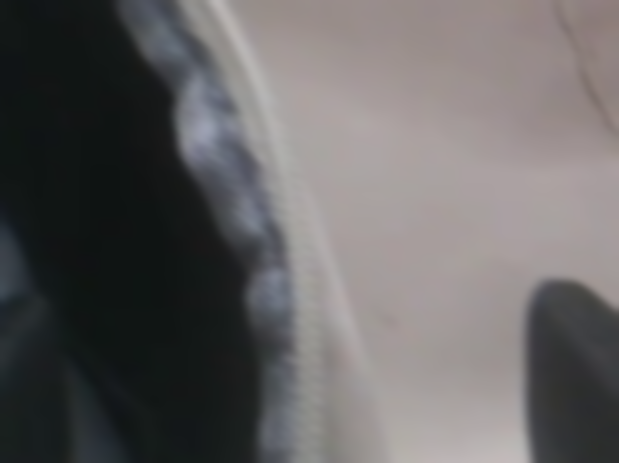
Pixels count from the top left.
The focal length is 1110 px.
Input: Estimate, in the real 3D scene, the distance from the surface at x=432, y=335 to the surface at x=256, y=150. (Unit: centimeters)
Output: about 16.9 cm
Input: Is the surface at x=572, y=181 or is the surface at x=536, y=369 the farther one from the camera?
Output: the surface at x=572, y=181
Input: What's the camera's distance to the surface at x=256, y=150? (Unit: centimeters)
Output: about 13.4 cm
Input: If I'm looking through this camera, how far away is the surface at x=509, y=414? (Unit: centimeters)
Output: about 29.3 cm
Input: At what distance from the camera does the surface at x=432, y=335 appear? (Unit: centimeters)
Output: about 29.5 cm
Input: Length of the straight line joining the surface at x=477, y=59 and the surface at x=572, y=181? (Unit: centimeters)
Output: about 4.3 cm
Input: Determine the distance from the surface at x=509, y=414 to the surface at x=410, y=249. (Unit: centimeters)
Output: about 4.8 cm
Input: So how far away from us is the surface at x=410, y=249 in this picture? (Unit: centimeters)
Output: about 29.9 cm
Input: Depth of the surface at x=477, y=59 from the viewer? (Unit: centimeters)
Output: about 31.6 cm
